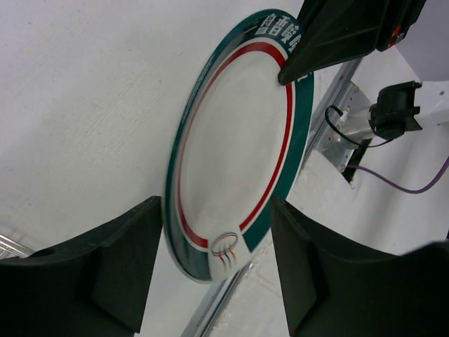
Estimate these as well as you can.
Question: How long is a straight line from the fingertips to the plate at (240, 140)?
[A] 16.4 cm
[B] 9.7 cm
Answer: B

